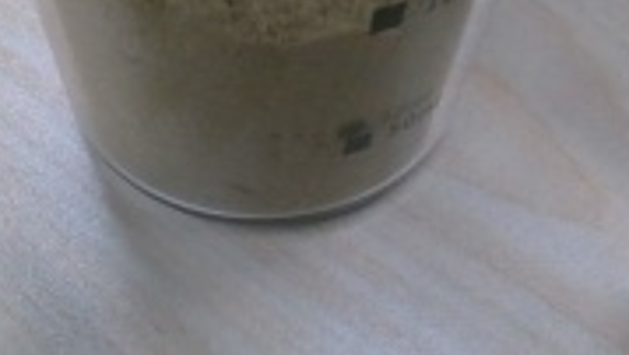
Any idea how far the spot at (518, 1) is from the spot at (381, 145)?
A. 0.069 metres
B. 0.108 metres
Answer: A. 0.069 metres
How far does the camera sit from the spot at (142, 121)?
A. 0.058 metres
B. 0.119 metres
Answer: B. 0.119 metres
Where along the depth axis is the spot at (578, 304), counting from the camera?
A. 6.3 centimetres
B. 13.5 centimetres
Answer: B. 13.5 centimetres
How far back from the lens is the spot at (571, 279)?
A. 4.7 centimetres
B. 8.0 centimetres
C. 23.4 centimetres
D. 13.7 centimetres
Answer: D. 13.7 centimetres
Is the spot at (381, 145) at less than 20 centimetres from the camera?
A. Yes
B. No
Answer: A. Yes
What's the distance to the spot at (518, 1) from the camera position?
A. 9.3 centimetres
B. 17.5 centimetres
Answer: B. 17.5 centimetres
